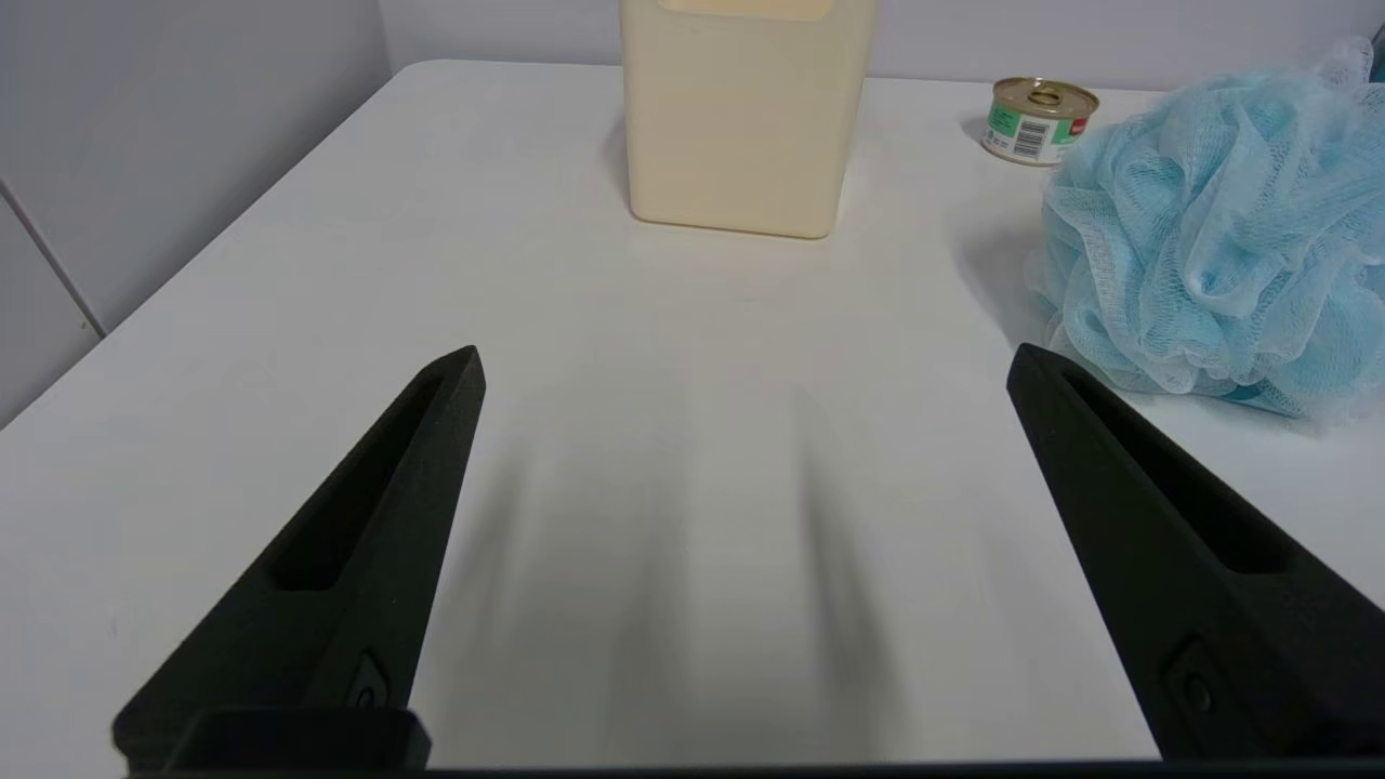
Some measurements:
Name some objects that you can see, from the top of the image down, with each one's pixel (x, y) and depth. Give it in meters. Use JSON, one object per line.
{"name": "cream plastic container", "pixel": [740, 115], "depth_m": 0.322}
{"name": "small tin can", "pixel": [1032, 120], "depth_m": 0.437}

